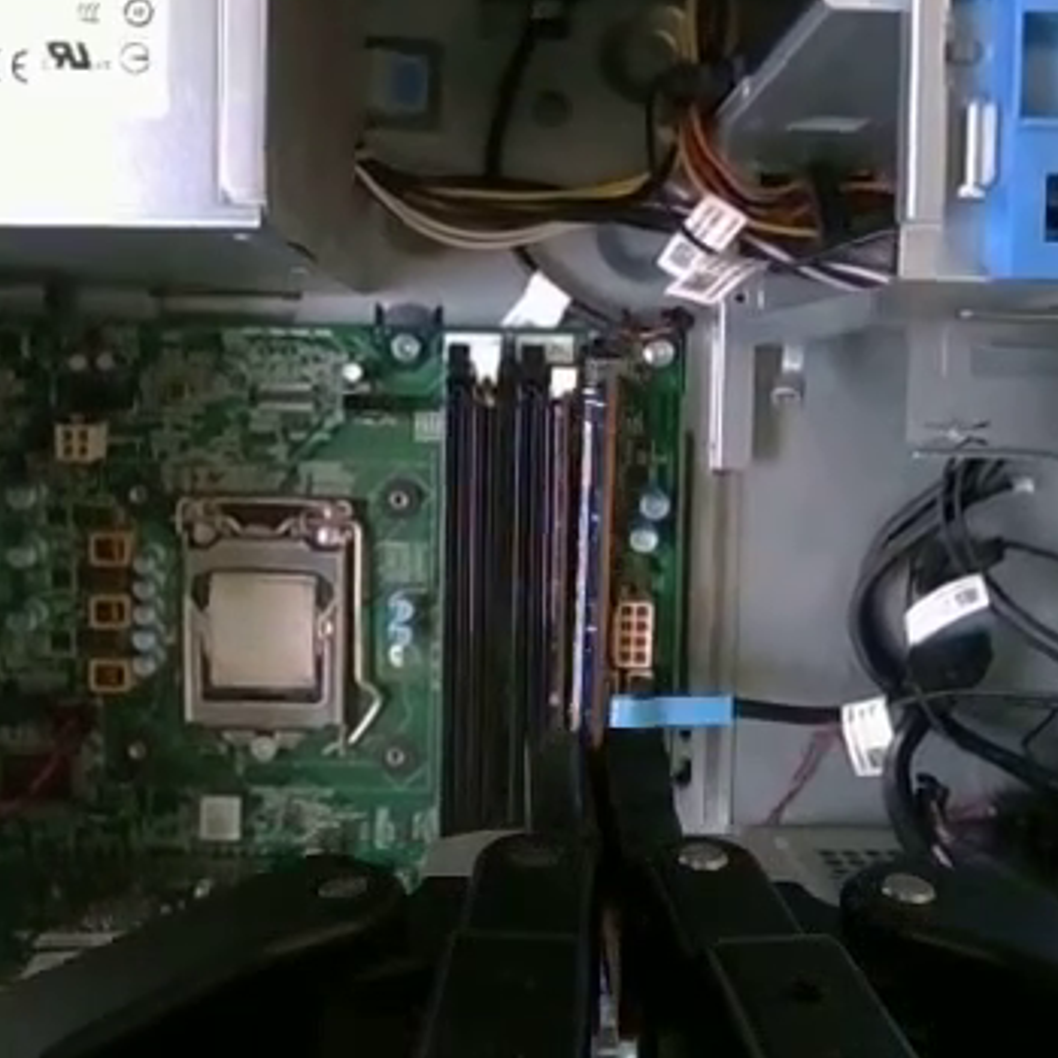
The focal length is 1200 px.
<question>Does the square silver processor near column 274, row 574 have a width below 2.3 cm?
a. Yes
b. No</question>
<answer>b. No</answer>
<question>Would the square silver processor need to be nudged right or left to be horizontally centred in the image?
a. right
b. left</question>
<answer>a. right</answer>
